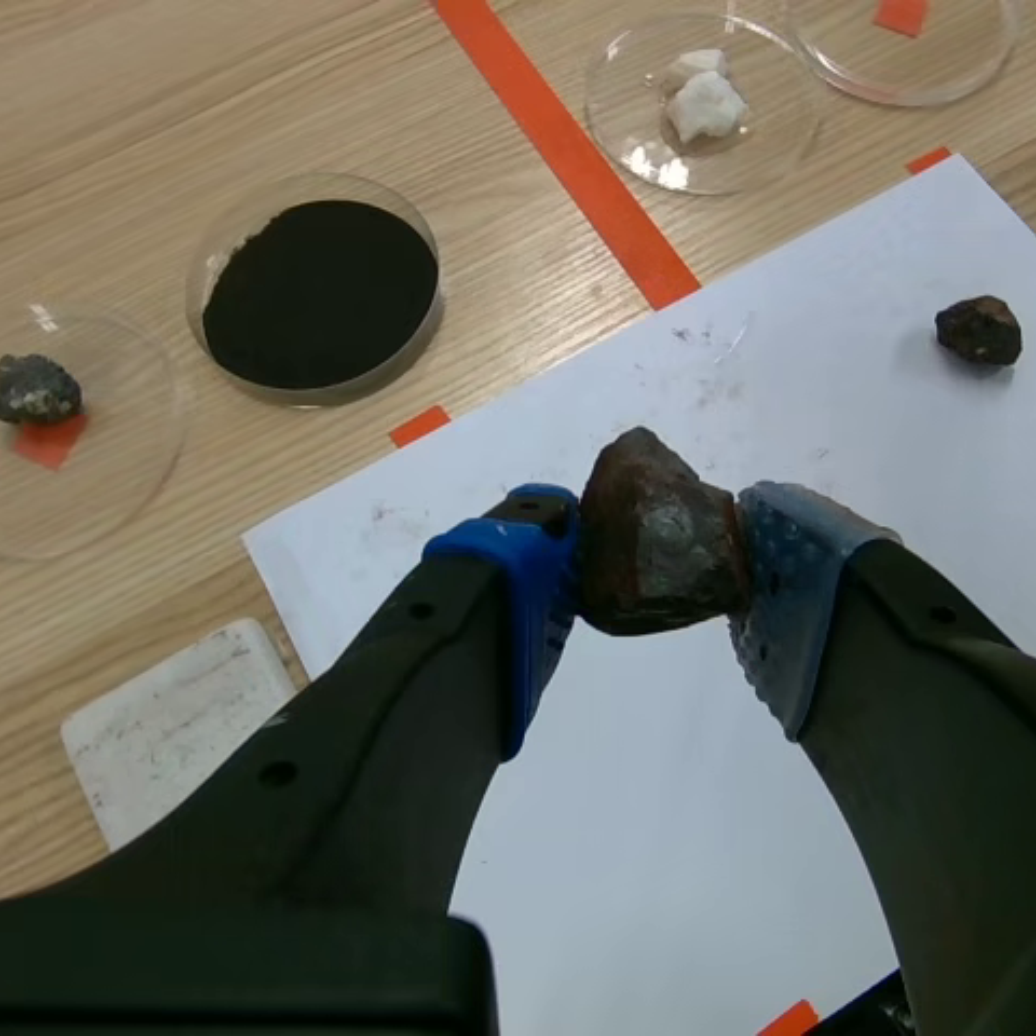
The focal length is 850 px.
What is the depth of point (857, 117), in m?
0.328
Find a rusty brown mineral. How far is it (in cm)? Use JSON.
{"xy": [659, 532], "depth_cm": 12.3}
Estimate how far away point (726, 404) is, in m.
0.287
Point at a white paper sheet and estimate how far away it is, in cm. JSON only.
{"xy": [1009, 540], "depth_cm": 27.1}
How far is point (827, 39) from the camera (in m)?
0.341
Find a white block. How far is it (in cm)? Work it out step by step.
Position in the image: (180, 724)
Edge pixels: (83, 787), (286, 669)
Apparent size = √((286 − 83)² + (787 − 669)²) = 235 px
Physical size ≈ 6.2 cm
Distance = focal length × physical size / apparent size = 850 × 6.2 / 235 = 22.4 cm
